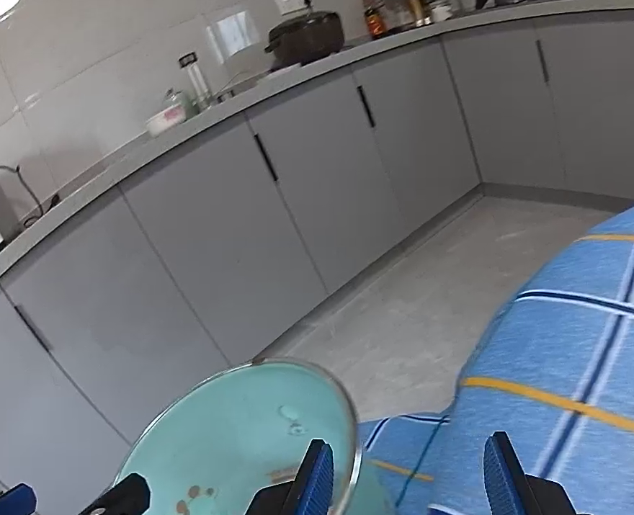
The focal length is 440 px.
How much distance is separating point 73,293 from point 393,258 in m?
1.086

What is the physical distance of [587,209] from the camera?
1433mm

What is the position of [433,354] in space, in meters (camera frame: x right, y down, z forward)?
(0.313, 0.259, 1.155)

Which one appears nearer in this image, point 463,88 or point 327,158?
point 327,158

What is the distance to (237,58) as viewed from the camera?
1.713 meters

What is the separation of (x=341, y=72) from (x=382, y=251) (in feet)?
2.093

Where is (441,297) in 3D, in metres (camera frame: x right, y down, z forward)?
(0.386, 0.123, 1.348)

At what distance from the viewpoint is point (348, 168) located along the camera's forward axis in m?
1.420

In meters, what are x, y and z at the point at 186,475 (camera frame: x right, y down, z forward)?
(-0.127, 0.190, 0.360)

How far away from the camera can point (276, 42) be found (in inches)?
61.39

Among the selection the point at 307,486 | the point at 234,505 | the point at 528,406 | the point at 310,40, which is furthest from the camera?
the point at 310,40

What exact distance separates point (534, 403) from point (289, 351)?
1274 mm

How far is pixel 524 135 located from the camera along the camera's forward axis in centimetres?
147.4

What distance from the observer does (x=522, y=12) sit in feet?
3.889

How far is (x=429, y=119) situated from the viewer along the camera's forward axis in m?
1.570

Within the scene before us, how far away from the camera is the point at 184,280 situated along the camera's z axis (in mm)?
1185

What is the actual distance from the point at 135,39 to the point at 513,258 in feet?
5.286

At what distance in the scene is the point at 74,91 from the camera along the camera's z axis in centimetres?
139.2

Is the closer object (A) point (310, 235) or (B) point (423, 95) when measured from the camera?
(A) point (310, 235)

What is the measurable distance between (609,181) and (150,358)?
155.5cm

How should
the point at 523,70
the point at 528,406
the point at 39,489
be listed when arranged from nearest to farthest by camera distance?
1. the point at 528,406
2. the point at 39,489
3. the point at 523,70

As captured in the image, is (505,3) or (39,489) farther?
(505,3)

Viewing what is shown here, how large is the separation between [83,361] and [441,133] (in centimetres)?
142.2
